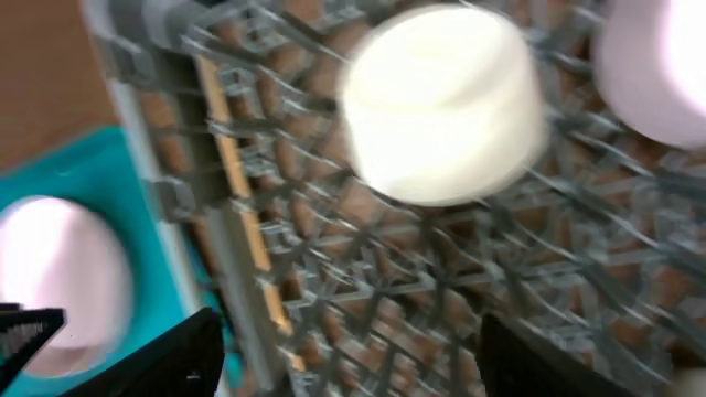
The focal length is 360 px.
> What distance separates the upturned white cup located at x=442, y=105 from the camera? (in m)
0.172 m
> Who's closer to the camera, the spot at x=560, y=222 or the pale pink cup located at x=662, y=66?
The pale pink cup located at x=662, y=66
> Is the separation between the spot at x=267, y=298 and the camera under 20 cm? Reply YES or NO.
NO
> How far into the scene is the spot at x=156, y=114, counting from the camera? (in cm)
25.9 cm
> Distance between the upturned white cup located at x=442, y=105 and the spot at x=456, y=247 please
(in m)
0.155 m
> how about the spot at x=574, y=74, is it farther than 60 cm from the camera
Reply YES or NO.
NO
